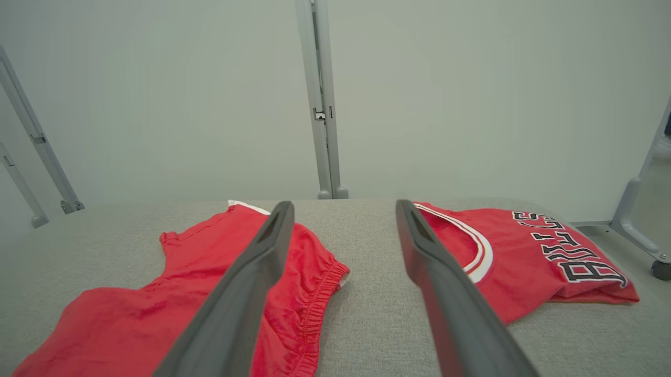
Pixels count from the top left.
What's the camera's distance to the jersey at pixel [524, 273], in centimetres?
26.0 centimetres
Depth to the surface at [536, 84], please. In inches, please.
26.2 inches
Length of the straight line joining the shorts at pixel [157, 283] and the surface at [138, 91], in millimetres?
694 millimetres
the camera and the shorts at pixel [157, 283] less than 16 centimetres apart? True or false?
false
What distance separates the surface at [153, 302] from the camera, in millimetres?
271 millimetres
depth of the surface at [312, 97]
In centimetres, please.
71.1 centimetres
